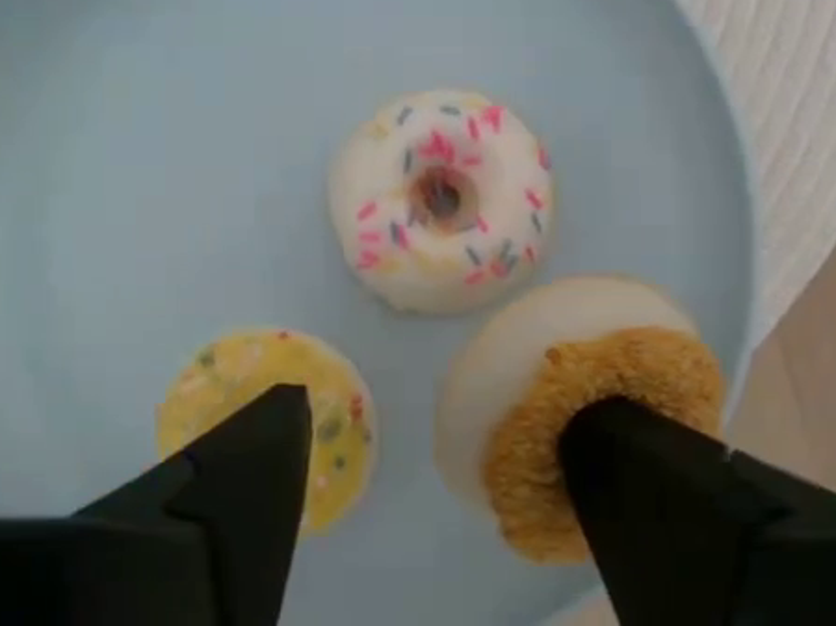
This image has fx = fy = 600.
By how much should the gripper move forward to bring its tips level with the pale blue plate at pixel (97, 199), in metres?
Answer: 0.048 m along the approach axis.
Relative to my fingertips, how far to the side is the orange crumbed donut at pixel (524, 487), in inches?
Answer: Just about 0.5 in to the right.
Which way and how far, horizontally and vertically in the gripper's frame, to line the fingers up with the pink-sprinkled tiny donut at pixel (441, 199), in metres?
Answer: Go 0.003 m to the right and 0.030 m up.
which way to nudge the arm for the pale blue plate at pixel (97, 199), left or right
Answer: Confirmed: left.
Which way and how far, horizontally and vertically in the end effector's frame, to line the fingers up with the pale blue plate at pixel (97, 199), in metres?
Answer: To line the gripper up with the pale blue plate at pixel (97, 199) in its own frame, it should move 0.077 m to the left and 0.027 m up.
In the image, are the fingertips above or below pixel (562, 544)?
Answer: In the image, the fingertips are above pixel (562, 544).
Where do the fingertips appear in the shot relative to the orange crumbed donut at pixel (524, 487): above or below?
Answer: The fingertips appear above the orange crumbed donut at pixel (524, 487) in the shot.
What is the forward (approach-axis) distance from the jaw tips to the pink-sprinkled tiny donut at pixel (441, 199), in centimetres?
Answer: Approximately 3.0 cm.
